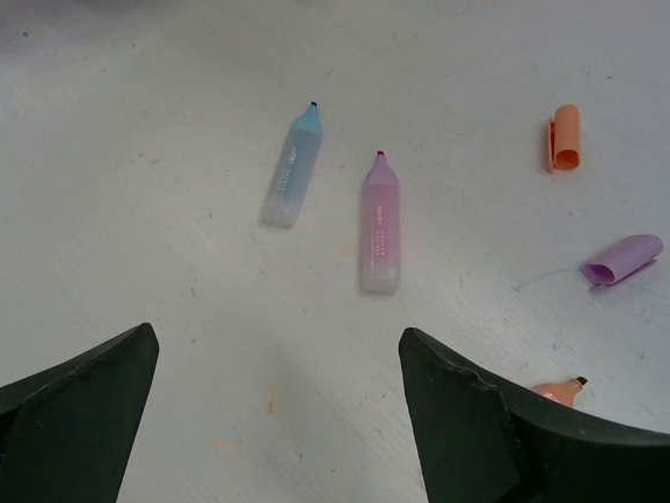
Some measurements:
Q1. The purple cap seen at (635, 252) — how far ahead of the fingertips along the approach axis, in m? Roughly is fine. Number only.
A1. 0.10

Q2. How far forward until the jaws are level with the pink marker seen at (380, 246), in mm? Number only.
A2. 123

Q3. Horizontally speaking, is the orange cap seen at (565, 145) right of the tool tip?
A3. Yes.

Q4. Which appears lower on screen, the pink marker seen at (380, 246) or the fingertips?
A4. The fingertips.

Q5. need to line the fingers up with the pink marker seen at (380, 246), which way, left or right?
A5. right

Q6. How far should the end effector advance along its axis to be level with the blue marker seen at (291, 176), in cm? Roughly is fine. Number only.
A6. 18

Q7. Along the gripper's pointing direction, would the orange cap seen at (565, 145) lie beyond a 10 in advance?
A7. No.

